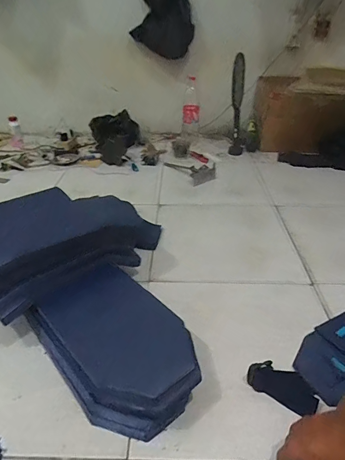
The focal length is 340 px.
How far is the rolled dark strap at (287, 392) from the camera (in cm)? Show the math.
Endpoints: (249, 367), (318, 405)
Real size ≈ 13.7 cm
Size in the image = √((318 − 249)² + (405 − 367)²) = 79 px
Distance = focal length × real size / size in the image = 340 × 13.7 / 79 = 59.0 cm
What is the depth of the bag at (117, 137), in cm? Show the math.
Endpoints: (104, 115), (120, 165)
Real size ≈ 24.0 cm
Size in the image = √((120 − 104)² + (165 − 115)²) = 52 px
Distance = focal length × real size / size in the image = 340 × 24.0 / 52 = 156.9 cm
